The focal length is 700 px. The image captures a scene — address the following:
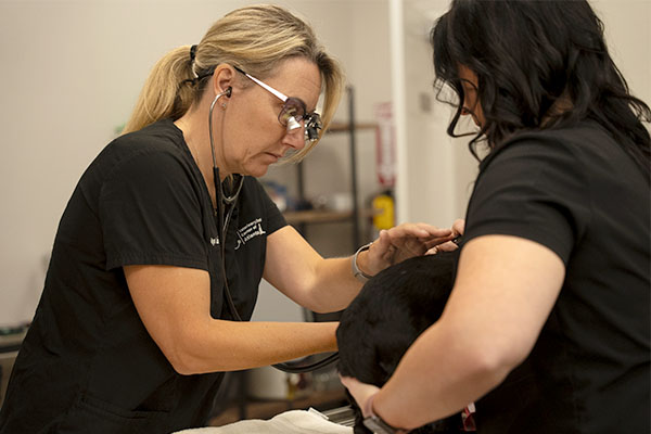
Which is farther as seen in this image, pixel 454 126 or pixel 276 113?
pixel 276 113

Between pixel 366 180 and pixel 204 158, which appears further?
pixel 366 180

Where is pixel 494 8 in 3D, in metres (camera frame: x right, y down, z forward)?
(0.21, -0.26, 0.86)

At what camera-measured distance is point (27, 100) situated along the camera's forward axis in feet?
10.2

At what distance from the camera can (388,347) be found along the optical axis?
885 mm

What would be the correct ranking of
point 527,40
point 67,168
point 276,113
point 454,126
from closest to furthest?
point 527,40, point 454,126, point 276,113, point 67,168

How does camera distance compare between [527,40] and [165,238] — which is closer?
[527,40]

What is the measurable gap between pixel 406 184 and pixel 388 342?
2091mm

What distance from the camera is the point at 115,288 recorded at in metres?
1.25

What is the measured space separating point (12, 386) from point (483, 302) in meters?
1.01

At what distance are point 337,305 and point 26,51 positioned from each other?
2.19 m

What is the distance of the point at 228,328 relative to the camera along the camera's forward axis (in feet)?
3.85

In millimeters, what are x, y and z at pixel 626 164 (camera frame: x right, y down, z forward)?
(355, -62, 823)

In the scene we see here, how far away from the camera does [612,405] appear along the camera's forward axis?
31.6 inches

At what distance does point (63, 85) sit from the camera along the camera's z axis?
3201mm

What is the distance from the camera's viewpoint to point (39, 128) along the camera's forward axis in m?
3.14

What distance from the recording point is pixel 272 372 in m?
3.42

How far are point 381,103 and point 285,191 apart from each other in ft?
3.06

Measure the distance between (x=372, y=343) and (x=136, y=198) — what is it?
517 mm

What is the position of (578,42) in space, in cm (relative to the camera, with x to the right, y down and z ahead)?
(32, -22, 87)

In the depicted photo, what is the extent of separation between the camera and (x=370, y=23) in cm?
449

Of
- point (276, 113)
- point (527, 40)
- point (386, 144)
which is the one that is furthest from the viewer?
point (386, 144)

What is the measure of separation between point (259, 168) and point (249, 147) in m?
0.06
